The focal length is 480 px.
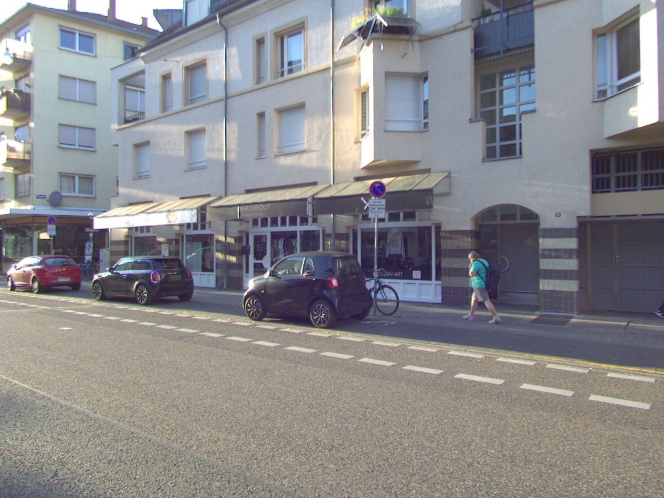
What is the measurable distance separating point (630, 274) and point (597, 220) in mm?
1478

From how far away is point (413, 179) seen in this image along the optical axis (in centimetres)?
1379

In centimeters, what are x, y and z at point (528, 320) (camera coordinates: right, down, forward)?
(441, 156, 1105)

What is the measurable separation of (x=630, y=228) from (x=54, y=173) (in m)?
30.5

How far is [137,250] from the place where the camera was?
23.9m

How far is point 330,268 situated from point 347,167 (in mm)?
5982

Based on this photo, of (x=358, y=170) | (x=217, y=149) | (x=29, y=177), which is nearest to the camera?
(x=358, y=170)

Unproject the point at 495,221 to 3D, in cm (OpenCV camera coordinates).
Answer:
(469, -77, 1402)

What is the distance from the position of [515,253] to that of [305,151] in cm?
728

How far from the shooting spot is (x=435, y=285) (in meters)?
13.7

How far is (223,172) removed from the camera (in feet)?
60.6

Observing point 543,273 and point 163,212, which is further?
point 163,212

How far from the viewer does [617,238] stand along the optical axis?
40.0ft

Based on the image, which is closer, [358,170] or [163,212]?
[358,170]

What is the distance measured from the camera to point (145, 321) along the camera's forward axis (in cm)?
1051

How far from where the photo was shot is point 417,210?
12.9 meters

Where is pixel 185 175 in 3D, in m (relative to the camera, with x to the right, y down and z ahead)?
(-6.21, -3.03, 19.83)

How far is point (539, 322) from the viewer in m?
10.8

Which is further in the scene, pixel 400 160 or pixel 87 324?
pixel 400 160

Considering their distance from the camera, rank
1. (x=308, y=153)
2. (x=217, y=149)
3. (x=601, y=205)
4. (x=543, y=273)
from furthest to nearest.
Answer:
(x=217, y=149)
(x=308, y=153)
(x=543, y=273)
(x=601, y=205)

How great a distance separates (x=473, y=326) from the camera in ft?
33.9

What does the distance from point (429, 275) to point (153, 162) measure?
13855mm

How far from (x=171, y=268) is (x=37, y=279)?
681 cm
